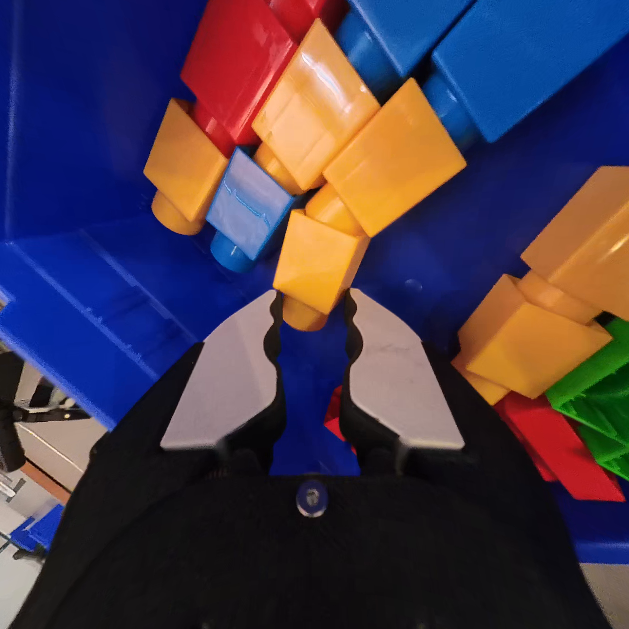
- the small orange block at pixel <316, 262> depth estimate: 4.6 in
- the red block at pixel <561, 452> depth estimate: 4.7 in
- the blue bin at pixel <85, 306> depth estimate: 4.7 in
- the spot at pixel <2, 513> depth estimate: 99.1 in
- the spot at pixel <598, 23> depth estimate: 2.5 in
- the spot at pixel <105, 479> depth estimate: 2.2 in
